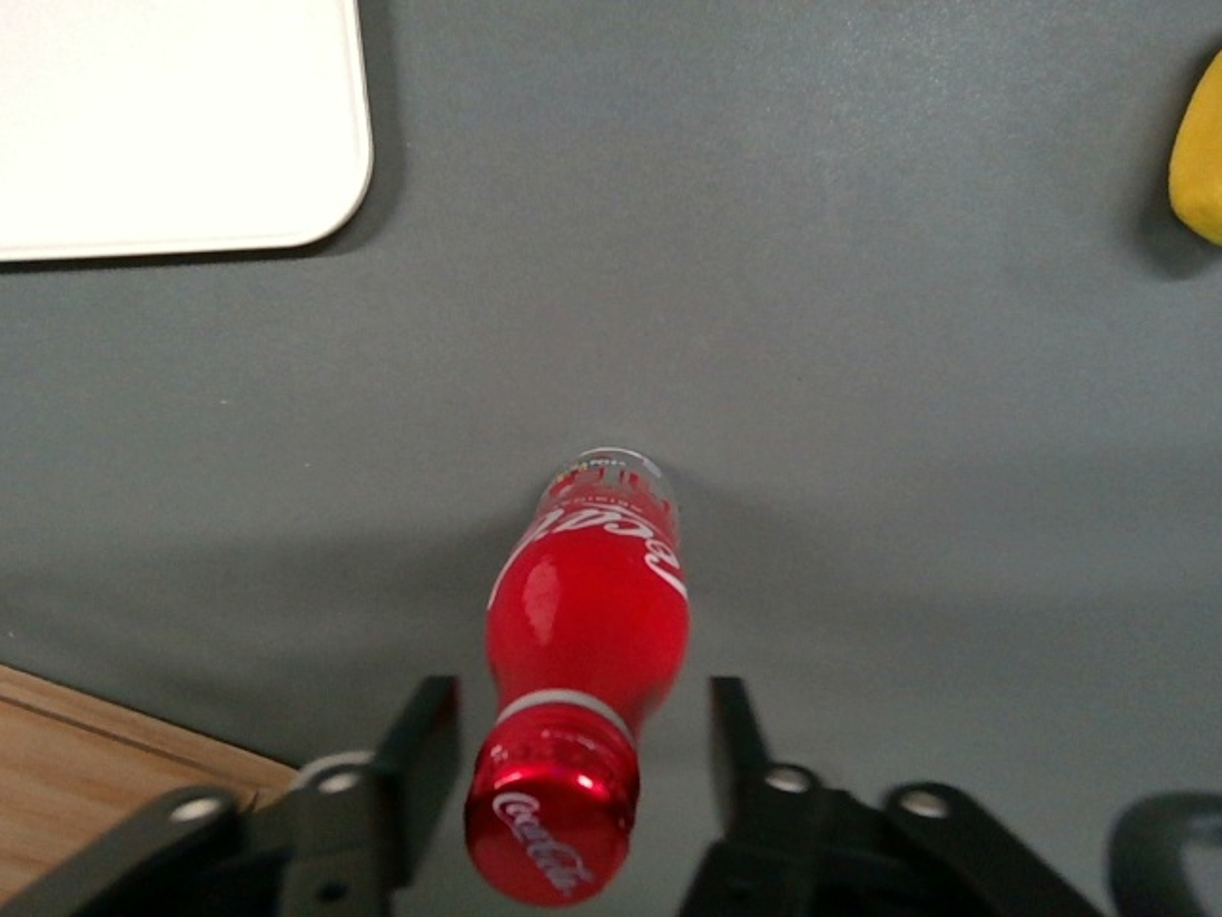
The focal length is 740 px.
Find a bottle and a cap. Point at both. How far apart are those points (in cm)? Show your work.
Bottle: pixel (587, 606), depth ≈ 16.9 cm
Cap: pixel (558, 778), depth ≈ 12.0 cm
Difference across the image ≈ 1.9 cm
Depth difference = 16.9 - 12.0 = 4.9 cm
Straight-line distance = √(difference across the image² + depth difference²) = √(1.9² + 4.9²) = 5.3 cm
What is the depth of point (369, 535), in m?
0.30
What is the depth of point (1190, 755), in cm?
31.5
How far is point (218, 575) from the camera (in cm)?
30.1
